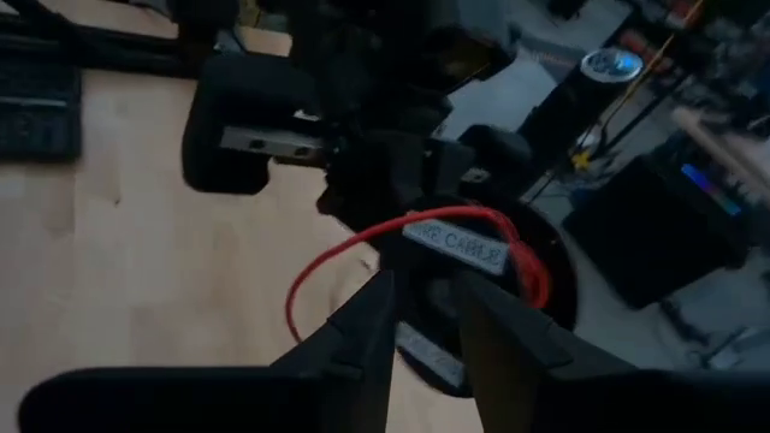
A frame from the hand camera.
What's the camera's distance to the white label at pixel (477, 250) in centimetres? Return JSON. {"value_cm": 13.8}
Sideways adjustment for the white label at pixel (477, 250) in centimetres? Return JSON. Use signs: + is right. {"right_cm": 2.1}
